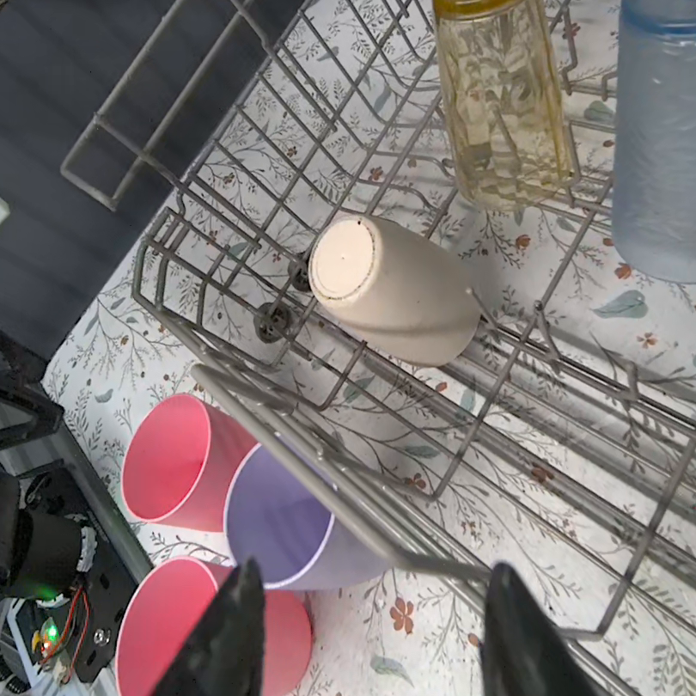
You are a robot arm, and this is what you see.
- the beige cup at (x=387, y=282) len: 12 centimeters
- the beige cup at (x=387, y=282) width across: 7 centimeters
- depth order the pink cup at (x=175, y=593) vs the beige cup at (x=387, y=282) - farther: the pink cup
